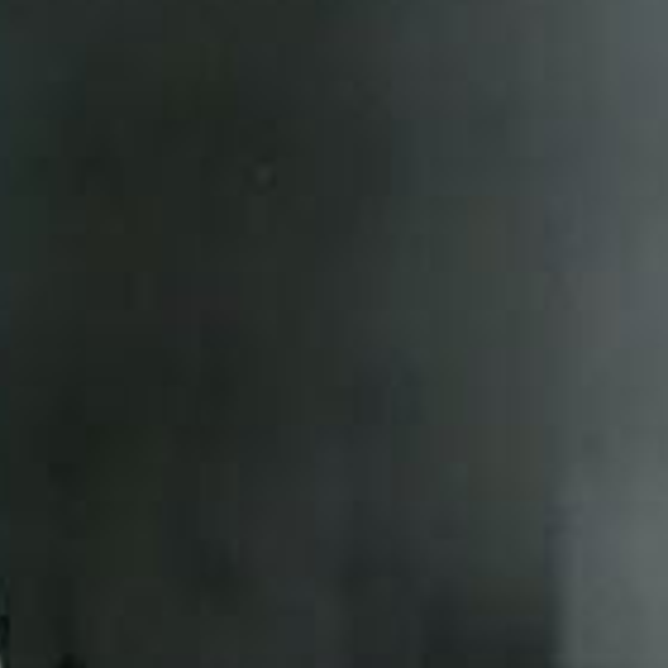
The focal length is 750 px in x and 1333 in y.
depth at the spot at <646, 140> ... 18 cm
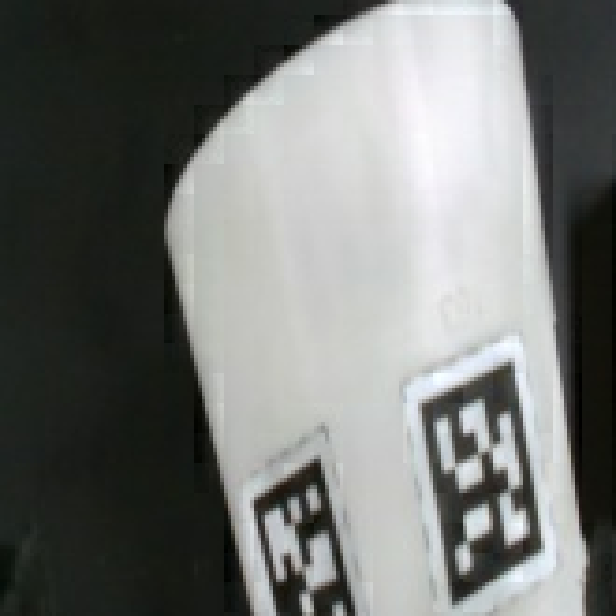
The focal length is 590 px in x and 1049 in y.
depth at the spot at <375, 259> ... 11 cm
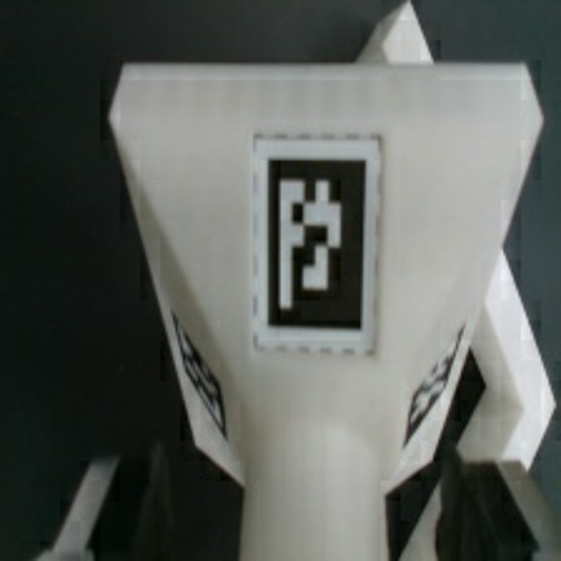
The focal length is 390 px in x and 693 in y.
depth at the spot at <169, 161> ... 7 cm
